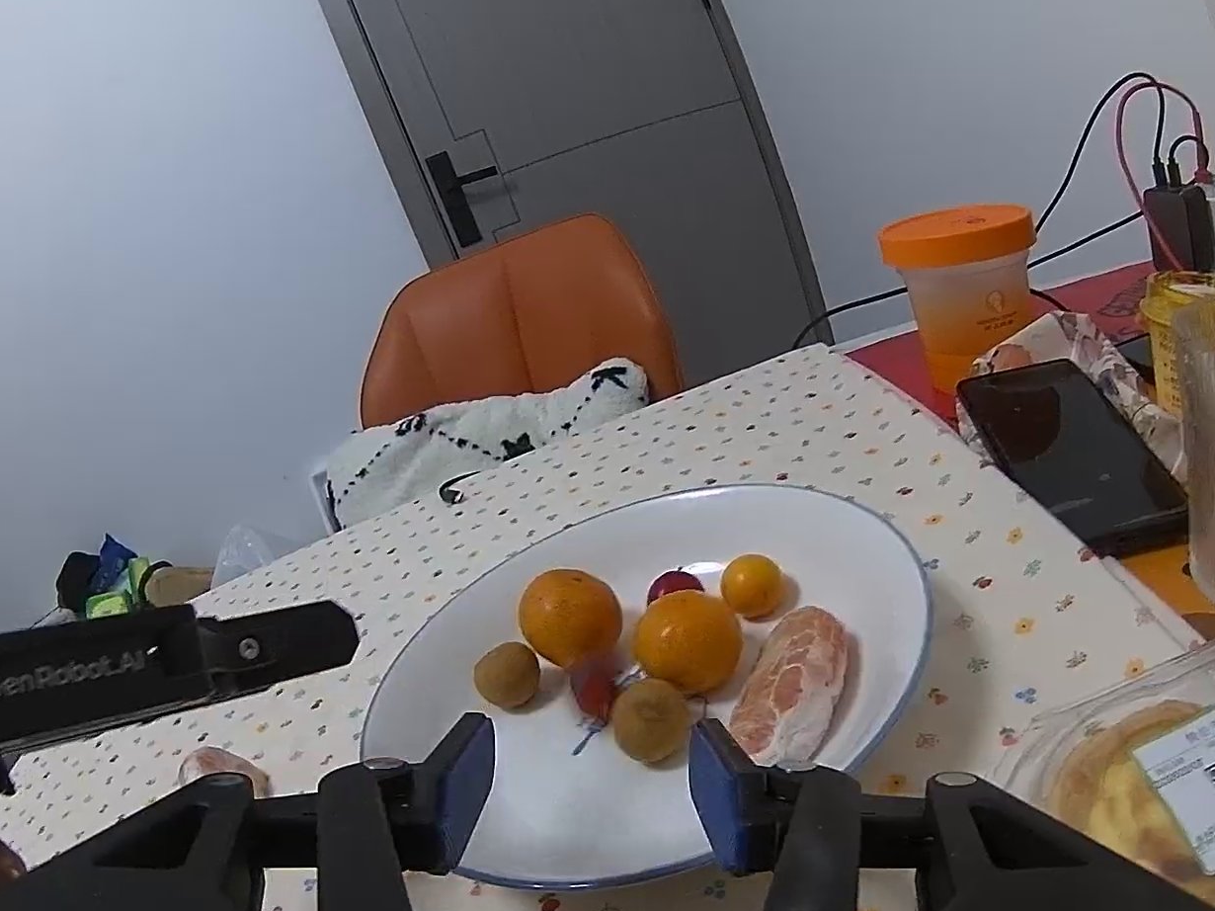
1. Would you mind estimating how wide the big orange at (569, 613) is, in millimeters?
40 millimeters
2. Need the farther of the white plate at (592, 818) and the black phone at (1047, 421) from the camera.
the black phone
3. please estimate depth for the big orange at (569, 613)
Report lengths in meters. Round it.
0.28 meters
